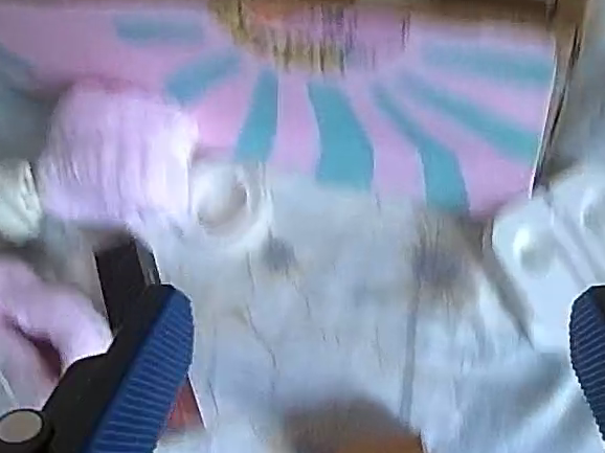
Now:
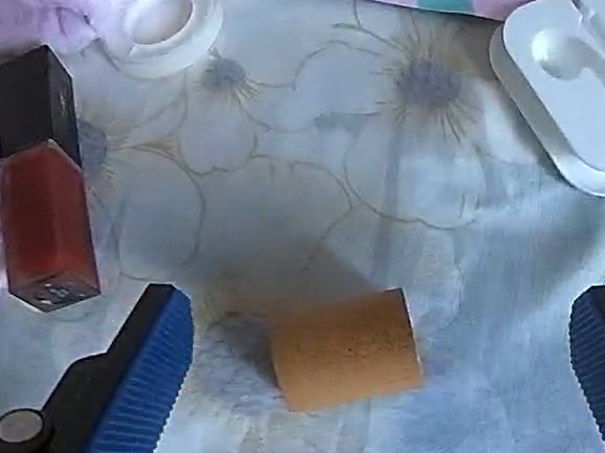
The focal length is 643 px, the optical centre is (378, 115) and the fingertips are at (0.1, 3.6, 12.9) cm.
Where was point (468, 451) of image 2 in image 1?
out of view
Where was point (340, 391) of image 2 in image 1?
out of view
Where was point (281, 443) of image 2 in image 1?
out of view
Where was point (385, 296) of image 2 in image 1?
[409, 432]
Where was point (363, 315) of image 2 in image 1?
[394, 444]
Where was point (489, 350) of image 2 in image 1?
out of view
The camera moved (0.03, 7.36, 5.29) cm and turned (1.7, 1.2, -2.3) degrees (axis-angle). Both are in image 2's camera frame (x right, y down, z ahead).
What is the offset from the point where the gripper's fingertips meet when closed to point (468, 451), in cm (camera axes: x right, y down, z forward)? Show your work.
Match in image 1: out of view, so can't triangulate
Estimated depth ≈ 13.3 cm
Right of the camera ≈ 2.1 cm
Down from the camera ≈ 7.8 cm
Offset = (right, down, depth) − fingertips = (2.1, 7.8, 13.3) − (0.1, 3.6, 12.9) = (2.0, 4.2, 0.4) cm
Between the fingers? no
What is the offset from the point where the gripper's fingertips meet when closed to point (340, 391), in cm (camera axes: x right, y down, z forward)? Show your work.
Match in image 1: out of view, so can't triangulate
Estimated depth ≈ 13.0 cm
Right of the camera ≈ -0.8 cm
Down from the camera ≈ 6.0 cm
Offset = (right, down, depth) − fingertips = (-0.8, 6.0, 13.0) − (0.1, 3.6, 12.9) = (-0.9, 2.4, 0.1) cm
Between the fingers? no
